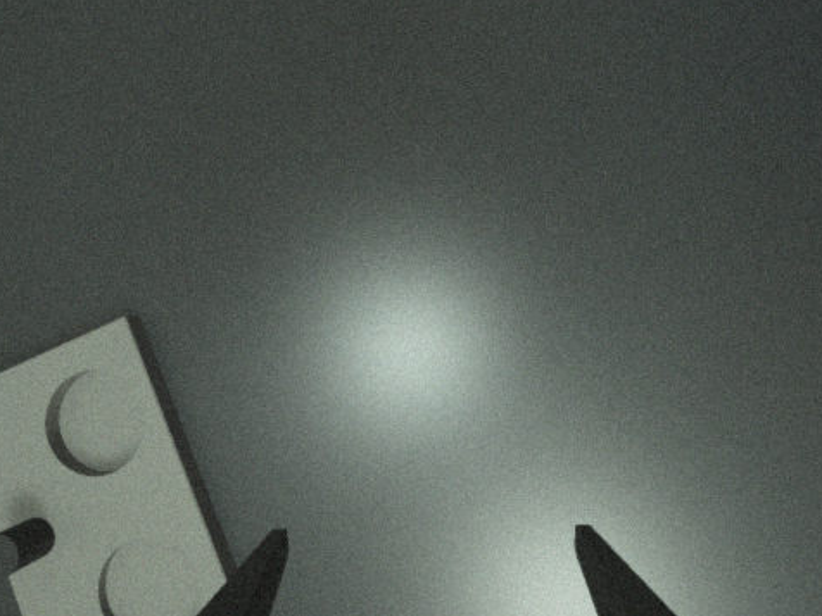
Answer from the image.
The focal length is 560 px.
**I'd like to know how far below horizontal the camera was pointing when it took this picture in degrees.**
83

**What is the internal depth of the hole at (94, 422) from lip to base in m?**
0.006

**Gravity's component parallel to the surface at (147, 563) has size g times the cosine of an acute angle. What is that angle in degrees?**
90

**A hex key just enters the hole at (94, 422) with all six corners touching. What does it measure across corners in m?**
0.035

